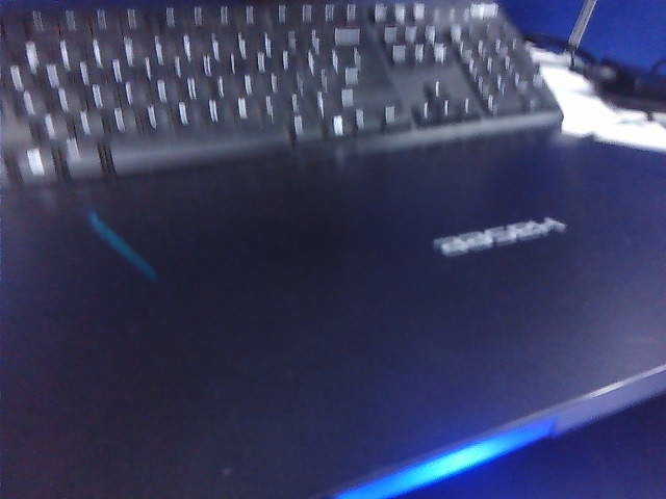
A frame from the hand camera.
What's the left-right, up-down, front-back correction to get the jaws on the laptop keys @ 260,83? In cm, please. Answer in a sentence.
It's 5.1 centimetres left, 2.1 centimetres up and 28.3 centimetres forward.
